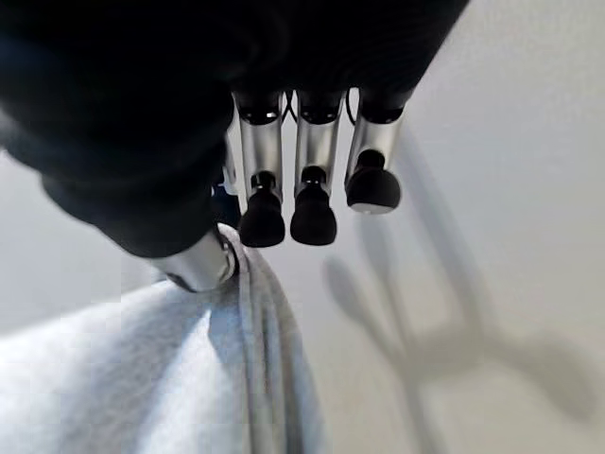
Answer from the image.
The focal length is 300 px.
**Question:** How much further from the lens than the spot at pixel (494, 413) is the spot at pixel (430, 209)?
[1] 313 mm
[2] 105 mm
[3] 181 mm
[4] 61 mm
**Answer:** [4]

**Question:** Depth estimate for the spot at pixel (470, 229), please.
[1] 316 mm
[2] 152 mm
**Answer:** [1]

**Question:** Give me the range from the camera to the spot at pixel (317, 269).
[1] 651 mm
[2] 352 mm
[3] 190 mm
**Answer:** [2]

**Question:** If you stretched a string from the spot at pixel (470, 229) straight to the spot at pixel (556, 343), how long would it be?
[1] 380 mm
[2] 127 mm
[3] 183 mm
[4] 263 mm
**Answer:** [2]

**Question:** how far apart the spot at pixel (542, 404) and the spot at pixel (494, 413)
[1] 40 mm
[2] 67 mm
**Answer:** [1]

